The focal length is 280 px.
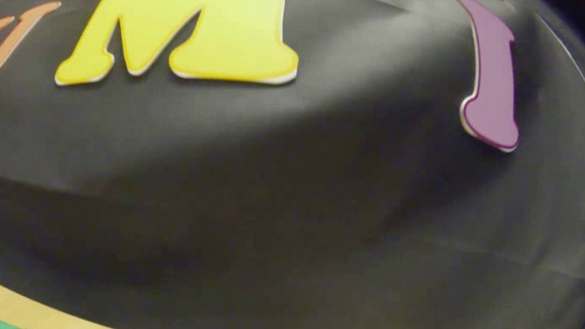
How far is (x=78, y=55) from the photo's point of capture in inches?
10.94

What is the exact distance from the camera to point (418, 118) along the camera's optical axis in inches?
11.81

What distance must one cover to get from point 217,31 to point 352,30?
0.540 ft

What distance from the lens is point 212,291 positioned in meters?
0.273

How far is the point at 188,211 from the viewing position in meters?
0.273

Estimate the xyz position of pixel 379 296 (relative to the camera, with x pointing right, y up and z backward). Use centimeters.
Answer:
(11.9, -17.6, -29.5)

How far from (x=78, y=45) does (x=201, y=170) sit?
31.3 cm

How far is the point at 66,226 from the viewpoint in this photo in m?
0.248

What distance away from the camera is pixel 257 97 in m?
0.284

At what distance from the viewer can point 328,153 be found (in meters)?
0.291

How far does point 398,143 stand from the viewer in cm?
29.8

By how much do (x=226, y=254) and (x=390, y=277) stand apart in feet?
0.667

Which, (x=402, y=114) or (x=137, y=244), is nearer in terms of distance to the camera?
(x=137, y=244)

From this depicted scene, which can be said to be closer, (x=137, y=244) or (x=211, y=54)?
(x=137, y=244)

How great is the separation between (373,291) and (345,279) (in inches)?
1.79

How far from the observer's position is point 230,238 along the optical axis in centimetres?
27.9

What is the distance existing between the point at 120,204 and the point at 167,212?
5.9cm

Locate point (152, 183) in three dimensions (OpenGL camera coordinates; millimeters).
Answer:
(-150, -19, -267)

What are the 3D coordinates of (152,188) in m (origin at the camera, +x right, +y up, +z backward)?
(-0.150, -0.026, -0.267)

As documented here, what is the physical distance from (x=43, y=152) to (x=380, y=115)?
0.423 m
